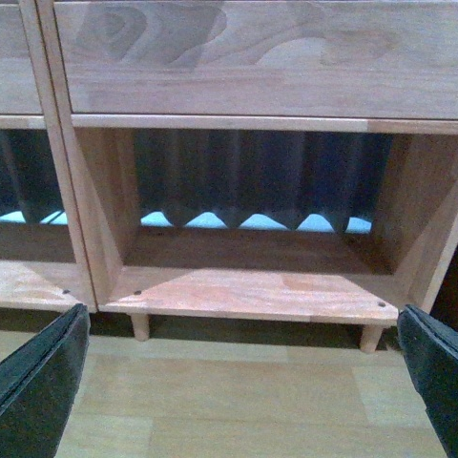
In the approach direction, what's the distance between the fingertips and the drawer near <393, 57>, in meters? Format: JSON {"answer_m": 0.379}
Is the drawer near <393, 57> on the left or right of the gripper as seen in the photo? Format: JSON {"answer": "right"}
